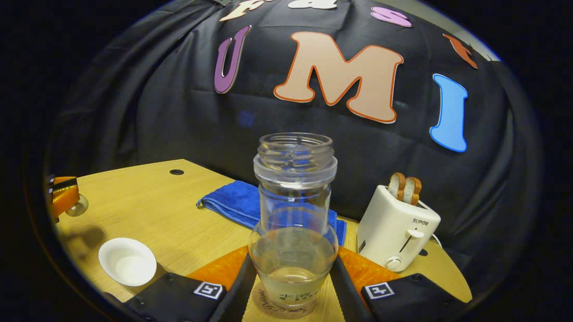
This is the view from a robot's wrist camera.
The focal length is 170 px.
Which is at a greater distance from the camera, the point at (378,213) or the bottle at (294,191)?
The point at (378,213).
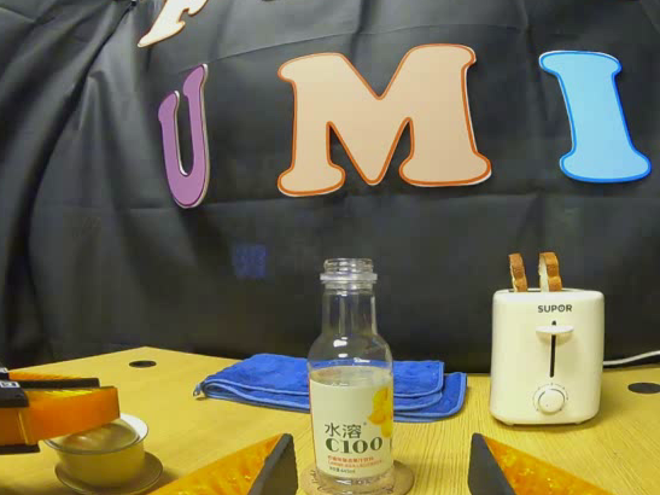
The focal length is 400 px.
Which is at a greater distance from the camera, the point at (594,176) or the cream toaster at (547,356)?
The point at (594,176).
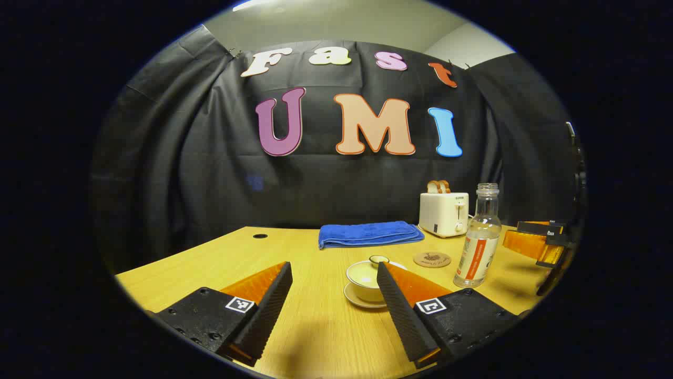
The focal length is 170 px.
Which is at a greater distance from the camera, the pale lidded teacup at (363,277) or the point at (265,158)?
The point at (265,158).
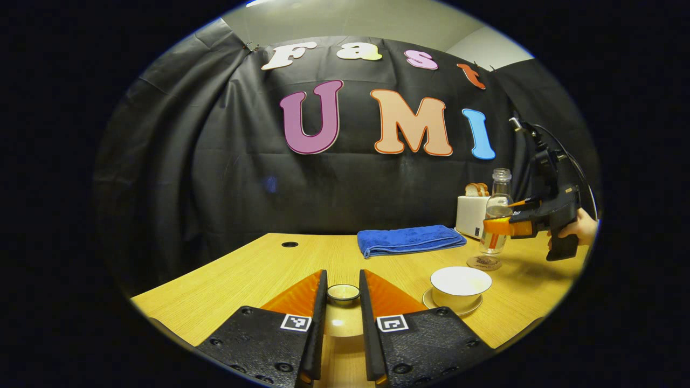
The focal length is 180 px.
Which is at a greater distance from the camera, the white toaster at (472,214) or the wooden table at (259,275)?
The white toaster.
